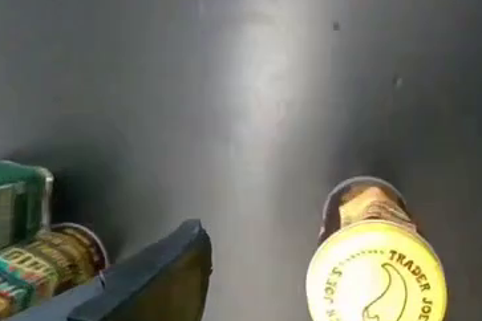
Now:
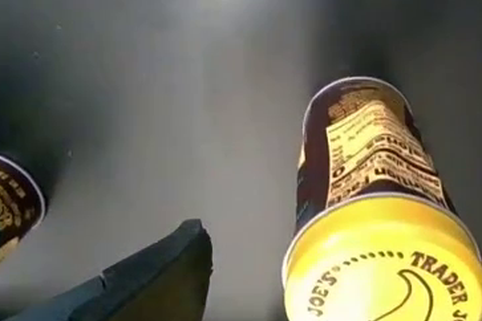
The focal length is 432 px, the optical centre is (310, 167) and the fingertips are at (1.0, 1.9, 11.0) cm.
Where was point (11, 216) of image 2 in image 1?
[86, 273]
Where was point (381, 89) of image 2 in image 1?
[382, 186]
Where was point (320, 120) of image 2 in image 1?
[336, 204]
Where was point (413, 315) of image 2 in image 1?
[394, 300]
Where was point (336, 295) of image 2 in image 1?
[342, 285]
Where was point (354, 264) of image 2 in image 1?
[352, 260]
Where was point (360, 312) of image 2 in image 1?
[358, 299]
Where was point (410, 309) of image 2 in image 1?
[392, 295]
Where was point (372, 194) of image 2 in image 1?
[366, 221]
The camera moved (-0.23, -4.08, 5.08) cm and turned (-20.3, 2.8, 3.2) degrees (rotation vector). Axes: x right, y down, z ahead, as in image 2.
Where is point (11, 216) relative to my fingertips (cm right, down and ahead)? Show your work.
In image 1: (86, 273)
Lens distortion: small
Without the rotation = (86, 273) rotated by (20.3, -2.8, -3.2) degrees = (67, 131)
Parallax in y = 131 − 216 = -85 px
Pixels from centre = 131 − 167 = -36 px
Depth = (focal length × move down − pixels from centre × move ahead) / parallax = (432 × (-4.08) − (-36) × 5.08) / (-85) = (-1762.56 − (-182.88)) / (-85) = -1579.68 / (-85) = 18.6 cm
Right of the camera ≈ -13.1 cm
Down from the camera ≈ 2.2 cm
Offset = (right, down, depth) − fingertips = (-13.1, 2.2, 18.6) − (1.0, 1.9, 11.0) = (-14.1, 0.3, 7.6) cm
Between the fingers? no
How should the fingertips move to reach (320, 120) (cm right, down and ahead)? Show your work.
In image 1: (336, 204)
Lens distortion: small
Without the rotation = (336, 204) rotated by (20.3, -2.8, -3.2) degrees = (313, 47)
Parallax in y = 47 − 120 = -73 px
Pixels from centre = 47 − 167 = -120 px
Depth = (focal length × move down − pixels from centre × move ahead) / parallax = (432 × (-4.08) − (-120) × 5.08) / (-73) = (-1762.56 − (-609.6)) / (-73) = -1152.96 / (-73) = 15.8 cm
Right of the camera = (x − centre x) × depth / focal length = (320 − 310) × 15.8 / 432 = 0.4 cm
Down from the camera = (y − centre y) × depth / focal length = (120 − 167) × 15.8 / 432 = -1.7 cm
Offset = (right, down, depth) − fingertips = (0.4, -1.7, 15.8) − (1.0, 1.9, 11.0) = (-0.6, -3.6, 4.8) cm
Between the fingers? no
